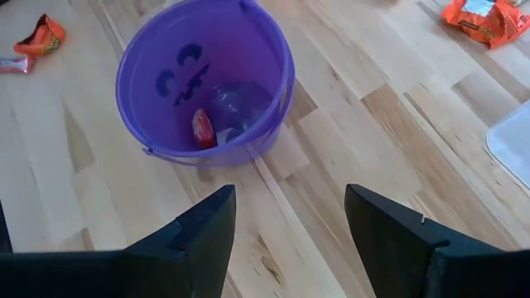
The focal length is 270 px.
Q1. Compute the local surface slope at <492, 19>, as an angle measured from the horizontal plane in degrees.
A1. about 38°

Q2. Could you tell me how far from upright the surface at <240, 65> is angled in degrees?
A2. about 11°

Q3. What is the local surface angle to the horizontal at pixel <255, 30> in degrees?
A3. about 79°

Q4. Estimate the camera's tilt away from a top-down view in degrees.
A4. about 18°

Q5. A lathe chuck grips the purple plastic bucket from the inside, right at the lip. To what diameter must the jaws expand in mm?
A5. about 138 millimeters

